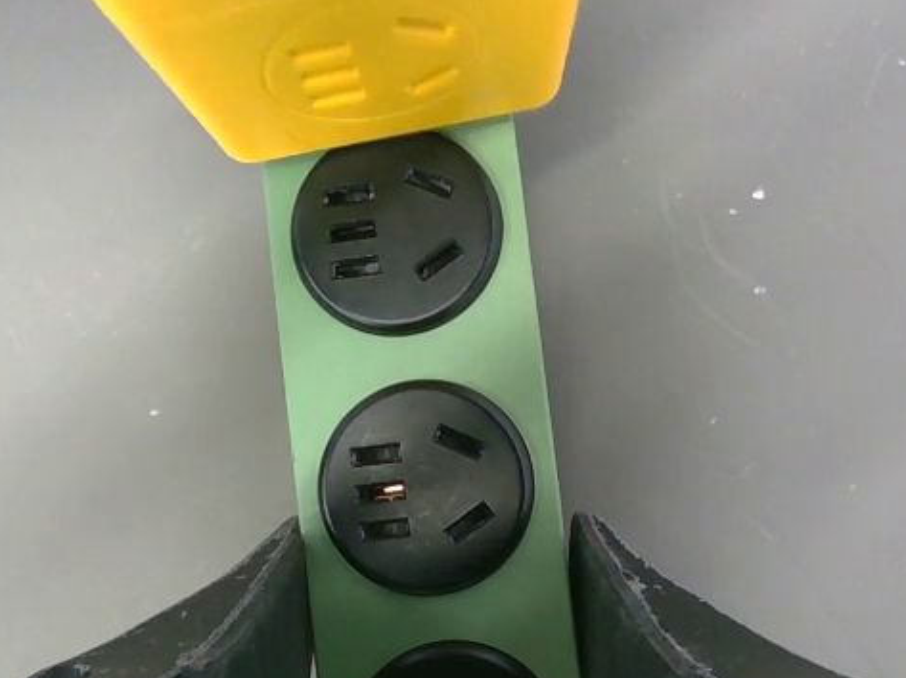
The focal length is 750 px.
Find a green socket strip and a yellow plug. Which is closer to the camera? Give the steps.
Green socket strip: at (489, 351), depth: about 13.1 cm
Yellow plug: at (292, 58), depth: about 9.8 cm
Comparison: 9.8 < 13.1
Closer to the camera: yellow plug
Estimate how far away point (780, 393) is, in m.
0.162
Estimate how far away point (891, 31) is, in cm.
16.7
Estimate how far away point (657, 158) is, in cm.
16.4
